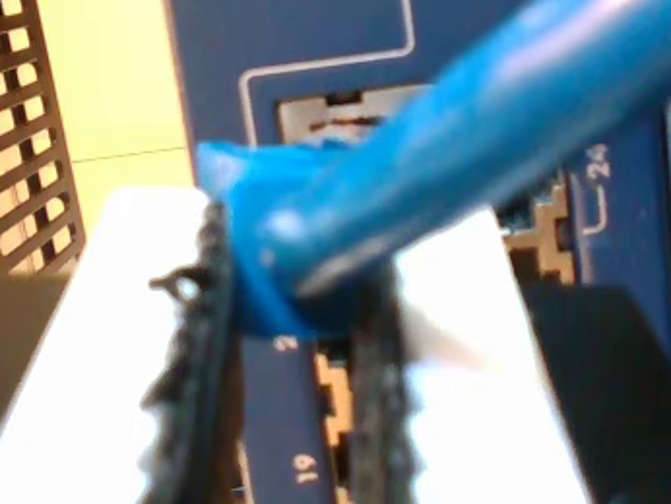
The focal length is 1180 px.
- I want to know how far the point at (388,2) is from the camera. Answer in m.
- Around 0.106 m
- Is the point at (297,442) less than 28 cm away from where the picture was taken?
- Yes
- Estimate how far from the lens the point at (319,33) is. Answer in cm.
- Around 10.7 cm
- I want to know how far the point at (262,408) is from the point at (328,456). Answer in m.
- Around 0.008 m
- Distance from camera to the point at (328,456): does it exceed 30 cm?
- No
